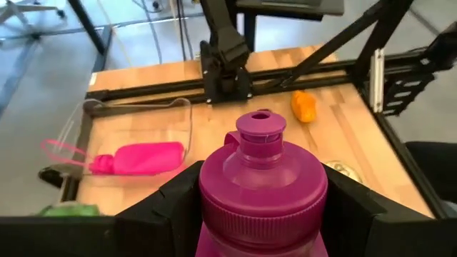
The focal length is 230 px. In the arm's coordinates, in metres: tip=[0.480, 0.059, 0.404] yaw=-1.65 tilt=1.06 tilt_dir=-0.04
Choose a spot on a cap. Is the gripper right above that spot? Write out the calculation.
Cap: pixel (208, 207)
Going straight down, the gripper lands at: (251, 170)
Offset right in the picture: about -0.018 m
Offset up in the picture: about -0.022 m
Picture right, in the arm's axes = (cos(yaw), sin(yaw)) = (cos(-1.65), sin(-1.65)) = (-0.079, -0.997)
Picture up, in the arm's axes = (-sin(yaw), cos(yaw)) = (0.997, -0.079)
Move = offset right * picture right + offset up * picture up = -0.018 * (-0.079, -0.997) + (-0.022) * (0.997, -0.079) = (-0.021, 0.020) m
Goal = tip + move = (0.480, 0.059) + (-0.021, 0.020) = (0.459, 0.079) m
Length of the move = sqrt((-0.021)^2 + 0.020^2) = 0.029 m
Lined up (within 0.02 m)? 0.029 >= 0.02, so no
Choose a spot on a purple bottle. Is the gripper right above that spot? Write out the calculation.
Purple bottle: pixel (261, 191)
Going straight down, the gripper lands at: (251, 170)
Offset right in the picture: about 0.002 m
Offset up in the picture: about -0.016 m
Picture right, in the arm's axes = (cos(yaw), sin(yaw)) = (cos(-1.65), sin(-1.65)) = (-0.079, -0.997)
Picture up, in the arm's axes = (-sin(yaw), cos(yaw)) = (0.997, -0.079)
Move = offset right * picture right + offset up * picture up = 0.002 * (-0.079, -0.997) + (-0.016) * (0.997, -0.079) = (-0.016, -0.001) m
Goal = tip + move = (0.480, 0.059) + (-0.016, -0.001) = (0.464, 0.058) m
Length of the move = sqrt((-0.016)^2 + (-0.001)^2) = 0.016 m
Lined up (within 0.02 m)? 0.016 < 0.02, so yes
